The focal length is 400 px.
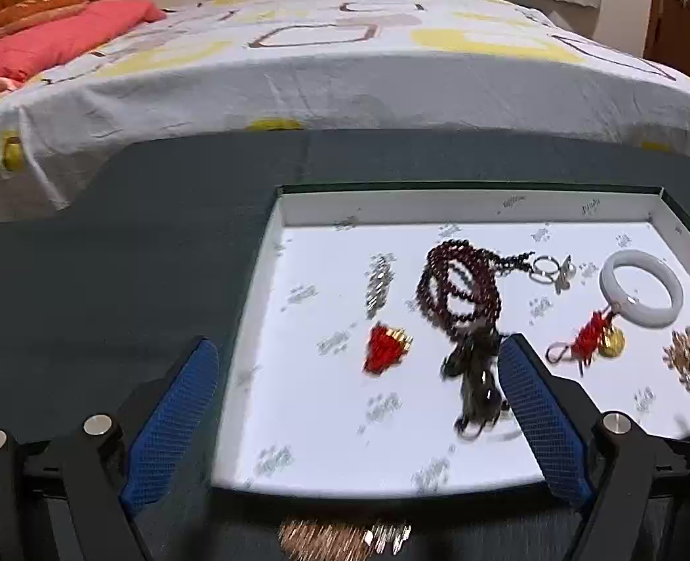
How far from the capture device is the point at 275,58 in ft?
1.554

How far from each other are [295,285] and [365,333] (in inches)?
2.30

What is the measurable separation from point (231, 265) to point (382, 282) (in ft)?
0.347

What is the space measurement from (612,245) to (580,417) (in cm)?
25.3

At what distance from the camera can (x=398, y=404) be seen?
7.62 inches

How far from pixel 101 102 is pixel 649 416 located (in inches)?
28.94

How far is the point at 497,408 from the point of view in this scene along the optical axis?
0.181 metres

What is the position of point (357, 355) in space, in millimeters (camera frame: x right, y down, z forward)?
(7, 40, 216)

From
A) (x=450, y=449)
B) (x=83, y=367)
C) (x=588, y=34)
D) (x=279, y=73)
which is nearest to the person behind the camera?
(x=450, y=449)

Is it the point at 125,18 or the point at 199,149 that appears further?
the point at 125,18

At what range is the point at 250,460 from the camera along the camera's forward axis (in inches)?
6.84

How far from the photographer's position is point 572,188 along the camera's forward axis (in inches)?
10.72

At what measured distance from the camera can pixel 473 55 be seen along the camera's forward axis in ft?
1.442

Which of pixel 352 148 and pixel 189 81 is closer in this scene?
pixel 352 148

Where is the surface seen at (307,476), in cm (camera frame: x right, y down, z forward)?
(-1.7, 8.9, 16.9)

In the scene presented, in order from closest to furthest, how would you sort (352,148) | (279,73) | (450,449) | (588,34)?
(450,449) < (352,148) < (279,73) < (588,34)

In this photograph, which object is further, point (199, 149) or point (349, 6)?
point (349, 6)

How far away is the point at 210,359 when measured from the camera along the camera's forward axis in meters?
0.112

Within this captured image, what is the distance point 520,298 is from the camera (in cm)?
23.7

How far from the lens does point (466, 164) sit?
15.69 inches

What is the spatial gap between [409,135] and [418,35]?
22.1 cm

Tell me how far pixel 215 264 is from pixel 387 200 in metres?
0.131

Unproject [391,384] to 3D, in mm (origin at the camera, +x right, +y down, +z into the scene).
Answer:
(23, 54, 202)
